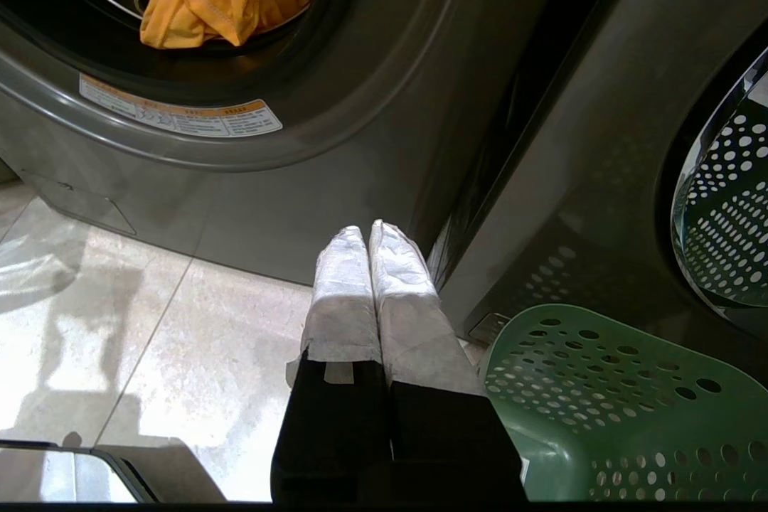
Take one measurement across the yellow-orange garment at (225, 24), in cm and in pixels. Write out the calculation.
Real size ≈ 15.1 cm
Opposite edges: (141, 24), (281, 24)
Apparent size = 281 - 141 = 140 px
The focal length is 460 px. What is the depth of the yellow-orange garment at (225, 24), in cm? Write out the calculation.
Distance from the camera = focal length · real size / apparent size = 460 · 15.1 / 140 = 49.6 cm
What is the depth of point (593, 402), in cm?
58.7
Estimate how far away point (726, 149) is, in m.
0.301
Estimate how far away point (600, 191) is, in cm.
37.9
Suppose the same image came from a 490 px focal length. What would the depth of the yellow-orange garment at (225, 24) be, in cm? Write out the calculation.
Distance from the camera = focal length · real size / apparent size = 490 · 15.1 / 140 = 52.9 cm
